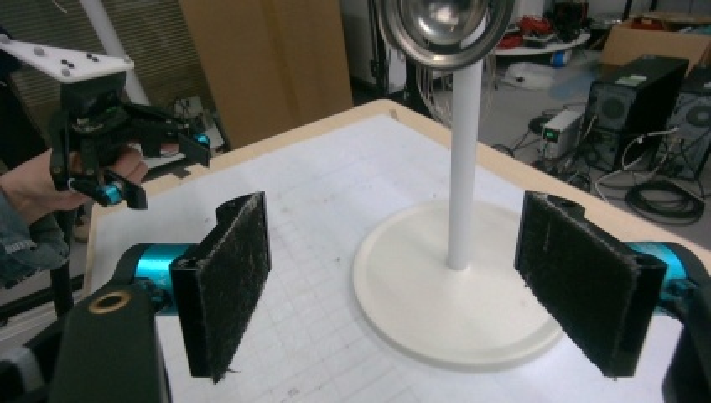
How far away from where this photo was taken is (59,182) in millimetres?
295

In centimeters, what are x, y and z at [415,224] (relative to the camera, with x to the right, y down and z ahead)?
(6.7, 2.7, 41.4)

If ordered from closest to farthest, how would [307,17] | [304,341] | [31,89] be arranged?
[304,341]
[307,17]
[31,89]

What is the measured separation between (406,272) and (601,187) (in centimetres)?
139.1

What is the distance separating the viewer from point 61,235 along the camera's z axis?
395 millimetres

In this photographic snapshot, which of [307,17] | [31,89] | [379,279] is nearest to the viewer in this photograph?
[379,279]

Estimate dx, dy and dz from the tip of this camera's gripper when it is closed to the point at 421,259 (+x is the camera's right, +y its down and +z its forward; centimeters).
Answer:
(5.8, 5.3, 25.6)

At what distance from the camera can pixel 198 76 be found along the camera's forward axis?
233.9 centimetres

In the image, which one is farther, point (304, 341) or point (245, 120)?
point (245, 120)

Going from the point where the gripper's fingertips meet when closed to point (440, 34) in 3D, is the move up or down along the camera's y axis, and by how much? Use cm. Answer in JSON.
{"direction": "up", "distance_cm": 9.9}

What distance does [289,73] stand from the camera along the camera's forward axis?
1893 mm

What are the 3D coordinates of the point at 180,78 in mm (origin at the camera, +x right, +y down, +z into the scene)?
(-1109, -773, 2291)

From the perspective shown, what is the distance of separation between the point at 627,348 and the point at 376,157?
51.1 cm

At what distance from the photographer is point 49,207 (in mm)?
367

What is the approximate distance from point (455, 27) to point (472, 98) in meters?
0.064

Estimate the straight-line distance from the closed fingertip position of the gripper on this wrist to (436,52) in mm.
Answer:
134

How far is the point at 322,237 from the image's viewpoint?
1.426 ft

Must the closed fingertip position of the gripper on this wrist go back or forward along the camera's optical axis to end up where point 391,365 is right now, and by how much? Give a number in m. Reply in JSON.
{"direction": "forward", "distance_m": 0.183}

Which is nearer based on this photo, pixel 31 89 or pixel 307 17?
pixel 307 17

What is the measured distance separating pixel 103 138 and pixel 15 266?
16.0cm

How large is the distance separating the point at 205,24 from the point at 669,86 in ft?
6.271

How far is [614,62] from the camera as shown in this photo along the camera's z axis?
6.957 feet

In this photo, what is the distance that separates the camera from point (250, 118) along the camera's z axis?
1.921 m

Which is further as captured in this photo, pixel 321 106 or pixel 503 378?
pixel 321 106

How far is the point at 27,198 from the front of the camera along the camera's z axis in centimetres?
35.4

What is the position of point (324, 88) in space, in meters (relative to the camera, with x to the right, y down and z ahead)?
(-0.174, -0.622, 2.020)

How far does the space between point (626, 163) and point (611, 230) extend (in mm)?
1347
